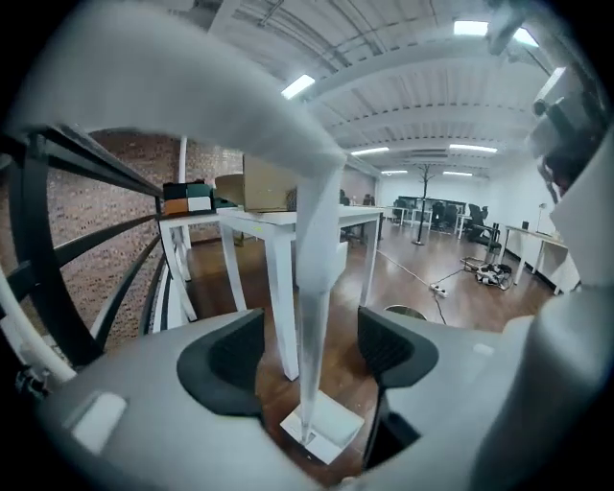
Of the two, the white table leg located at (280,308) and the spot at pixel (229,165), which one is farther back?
As for the white table leg located at (280,308) and the spot at pixel (229,165), the farther away is the spot at pixel (229,165).

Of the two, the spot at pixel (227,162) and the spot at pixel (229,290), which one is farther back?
As for the spot at pixel (227,162) and the spot at pixel (229,290), the farther away is the spot at pixel (227,162).

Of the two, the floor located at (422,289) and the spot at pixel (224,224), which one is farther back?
As for the floor located at (422,289) and the spot at pixel (224,224), the farther away is the floor located at (422,289).

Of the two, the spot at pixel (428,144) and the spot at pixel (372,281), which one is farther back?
As for the spot at pixel (428,144) and the spot at pixel (372,281), the farther away is the spot at pixel (428,144).

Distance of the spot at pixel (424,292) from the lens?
Measured from the camera, the spot at pixel (424,292) is 1.16 meters away.

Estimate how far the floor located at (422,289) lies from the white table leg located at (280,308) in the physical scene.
distance from the white table leg located at (280,308) to the floor located at (422,289) is roughly 1.54 meters

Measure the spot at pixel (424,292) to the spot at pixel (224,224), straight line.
Measured in 3D, the distance from the spot at pixel (424,292) to the spot at pixel (224,224) is 1.74 meters.

